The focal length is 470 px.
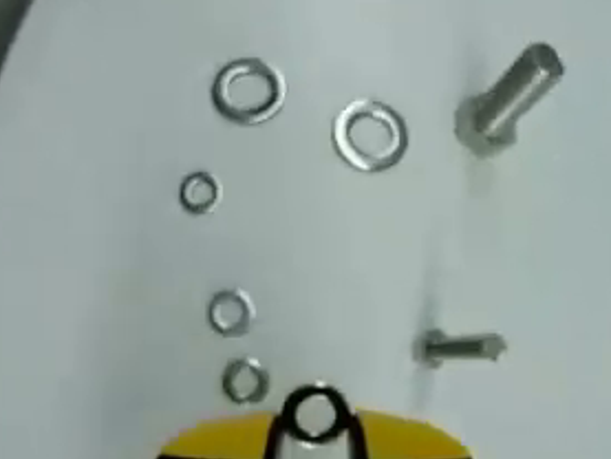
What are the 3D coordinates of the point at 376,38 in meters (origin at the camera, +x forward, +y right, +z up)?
(0.231, 0.038, 0.100)

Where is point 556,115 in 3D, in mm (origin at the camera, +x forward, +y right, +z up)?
(232, 143, 63)

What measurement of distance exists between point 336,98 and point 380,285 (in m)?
0.092

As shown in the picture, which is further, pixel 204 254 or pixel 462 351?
pixel 204 254

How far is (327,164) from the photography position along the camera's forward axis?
0.211m

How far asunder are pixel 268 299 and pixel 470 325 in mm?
91

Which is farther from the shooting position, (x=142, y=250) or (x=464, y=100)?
(x=464, y=100)

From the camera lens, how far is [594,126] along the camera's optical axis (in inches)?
9.21

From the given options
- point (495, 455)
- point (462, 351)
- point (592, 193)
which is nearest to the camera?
point (462, 351)

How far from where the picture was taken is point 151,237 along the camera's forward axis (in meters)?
0.195

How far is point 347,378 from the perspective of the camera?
0.619 ft

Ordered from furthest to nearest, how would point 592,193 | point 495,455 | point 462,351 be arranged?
1. point 592,193
2. point 495,455
3. point 462,351

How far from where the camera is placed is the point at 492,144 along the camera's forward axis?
0.211 metres

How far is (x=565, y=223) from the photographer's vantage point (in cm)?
21.6

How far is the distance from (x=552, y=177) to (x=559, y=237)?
32 millimetres

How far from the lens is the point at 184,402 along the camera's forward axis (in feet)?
0.589

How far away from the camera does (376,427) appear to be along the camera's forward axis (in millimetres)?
97

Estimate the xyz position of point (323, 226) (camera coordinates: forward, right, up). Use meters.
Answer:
(0.203, 0.008, 0.001)

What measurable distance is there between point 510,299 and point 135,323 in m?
0.169

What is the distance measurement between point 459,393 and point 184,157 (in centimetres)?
16.3

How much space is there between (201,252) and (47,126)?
0.103 meters

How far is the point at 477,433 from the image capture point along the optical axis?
0.615 ft

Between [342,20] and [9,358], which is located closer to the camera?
[9,358]
